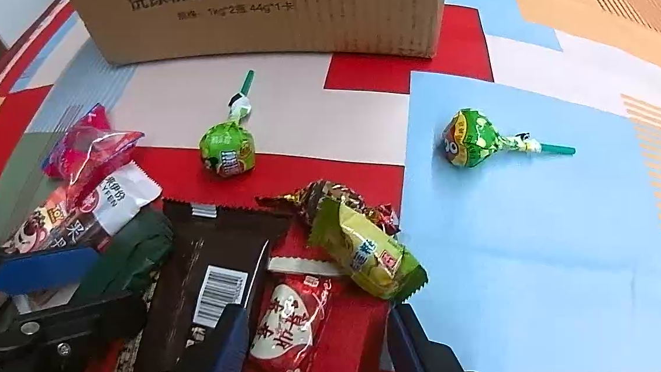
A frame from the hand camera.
- If the two vertical halves of the frame changed places, would the barcode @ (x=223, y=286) be found to the right of the centre line?
(A) yes (B) no
- (A) yes
- If the camera pans right, does the barcode leave the frame later or earlier than whatever is at the centre right now?
(A) earlier (B) later
- (A) earlier
